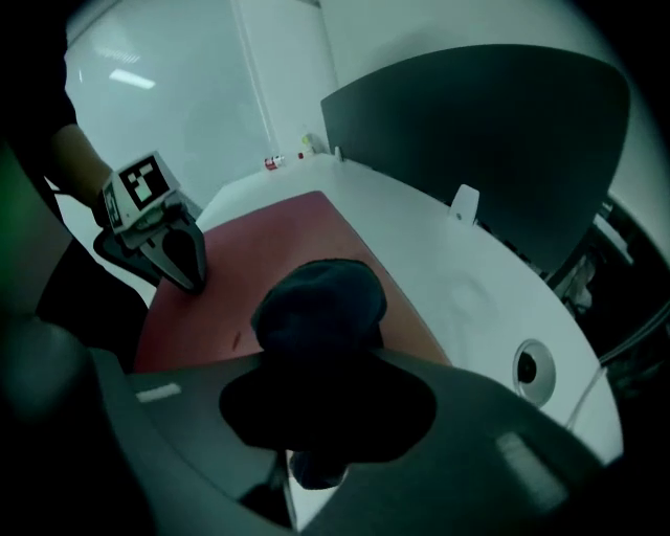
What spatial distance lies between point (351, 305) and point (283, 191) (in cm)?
43.3

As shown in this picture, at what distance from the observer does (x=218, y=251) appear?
0.262 metres

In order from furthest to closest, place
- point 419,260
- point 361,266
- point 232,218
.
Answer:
point 232,218 > point 419,260 > point 361,266

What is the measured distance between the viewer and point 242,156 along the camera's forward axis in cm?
70.0

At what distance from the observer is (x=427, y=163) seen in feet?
0.755

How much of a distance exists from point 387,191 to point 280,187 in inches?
12.81

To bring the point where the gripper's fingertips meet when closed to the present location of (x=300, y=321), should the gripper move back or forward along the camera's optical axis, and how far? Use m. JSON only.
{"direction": "back", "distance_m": 0.021}

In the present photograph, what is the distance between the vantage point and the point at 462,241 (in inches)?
7.09

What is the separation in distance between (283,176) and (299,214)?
36.6cm

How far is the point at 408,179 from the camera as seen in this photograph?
300 mm

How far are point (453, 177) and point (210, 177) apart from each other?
45.39 inches

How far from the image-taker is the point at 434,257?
0.565 ft

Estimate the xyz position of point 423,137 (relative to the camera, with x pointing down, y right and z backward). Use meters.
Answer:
(-0.225, 0.156, -0.206)

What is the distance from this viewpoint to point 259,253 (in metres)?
0.232

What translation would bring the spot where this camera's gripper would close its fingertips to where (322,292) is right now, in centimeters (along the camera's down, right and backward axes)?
(-3.7, 0.0, 1.2)

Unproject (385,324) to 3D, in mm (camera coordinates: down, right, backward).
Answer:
(51, 46, -132)

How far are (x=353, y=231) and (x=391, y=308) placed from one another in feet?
0.423

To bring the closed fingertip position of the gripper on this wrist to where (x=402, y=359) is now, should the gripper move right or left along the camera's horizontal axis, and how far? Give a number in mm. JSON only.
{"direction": "right", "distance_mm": 42}

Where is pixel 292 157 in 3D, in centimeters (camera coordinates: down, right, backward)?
(-55.7, -21.1, -69.5)

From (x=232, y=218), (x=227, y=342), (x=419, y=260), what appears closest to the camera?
(x=227, y=342)

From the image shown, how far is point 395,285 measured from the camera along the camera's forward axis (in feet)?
0.514

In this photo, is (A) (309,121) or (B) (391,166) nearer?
(B) (391,166)

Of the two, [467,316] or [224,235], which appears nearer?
[467,316]

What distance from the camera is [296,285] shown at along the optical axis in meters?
0.098

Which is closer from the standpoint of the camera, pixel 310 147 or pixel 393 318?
pixel 393 318

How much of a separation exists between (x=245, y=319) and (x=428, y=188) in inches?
14.26

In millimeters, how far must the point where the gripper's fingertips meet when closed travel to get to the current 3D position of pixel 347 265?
57
